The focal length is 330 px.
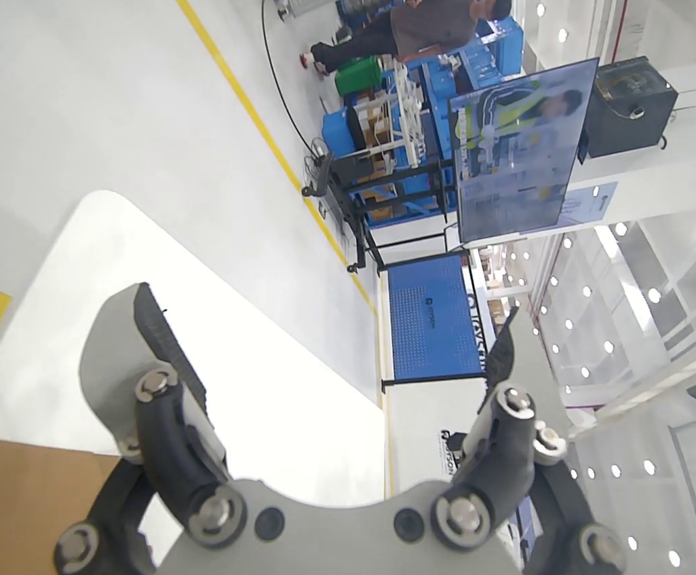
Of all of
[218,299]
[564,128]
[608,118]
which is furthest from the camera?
[608,118]

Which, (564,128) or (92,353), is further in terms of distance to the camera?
(564,128)

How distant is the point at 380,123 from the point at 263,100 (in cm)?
146.8

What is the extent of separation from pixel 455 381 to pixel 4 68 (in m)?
3.66

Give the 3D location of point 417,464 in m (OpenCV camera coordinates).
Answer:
(0.685, 1.740, 3.130)

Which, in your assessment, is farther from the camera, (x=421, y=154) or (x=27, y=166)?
(x=421, y=154)

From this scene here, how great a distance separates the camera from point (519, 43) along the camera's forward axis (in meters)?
3.34

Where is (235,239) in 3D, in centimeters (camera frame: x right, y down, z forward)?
(-50.0, -21.3, 143.3)

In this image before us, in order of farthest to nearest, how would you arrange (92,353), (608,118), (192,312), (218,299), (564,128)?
1. (608,118)
2. (564,128)
3. (218,299)
4. (192,312)
5. (92,353)

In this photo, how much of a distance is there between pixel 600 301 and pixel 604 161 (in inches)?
135.34

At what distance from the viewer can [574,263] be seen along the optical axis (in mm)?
5603

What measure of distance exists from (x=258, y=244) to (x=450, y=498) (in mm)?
1642

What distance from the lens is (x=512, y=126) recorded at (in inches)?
76.09

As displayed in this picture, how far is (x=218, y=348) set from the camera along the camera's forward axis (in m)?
0.34

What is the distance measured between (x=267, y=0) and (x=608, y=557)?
9.899ft

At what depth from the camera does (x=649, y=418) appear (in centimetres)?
452.4

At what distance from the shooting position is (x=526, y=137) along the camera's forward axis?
78.01 inches

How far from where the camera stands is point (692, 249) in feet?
11.84

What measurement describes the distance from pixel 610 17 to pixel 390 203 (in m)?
4.32

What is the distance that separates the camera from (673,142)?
8.637ft

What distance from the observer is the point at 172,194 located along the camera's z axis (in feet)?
3.69

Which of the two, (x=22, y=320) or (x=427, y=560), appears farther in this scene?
(x=22, y=320)

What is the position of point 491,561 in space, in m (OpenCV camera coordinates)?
(0.024, 0.046, 0.052)
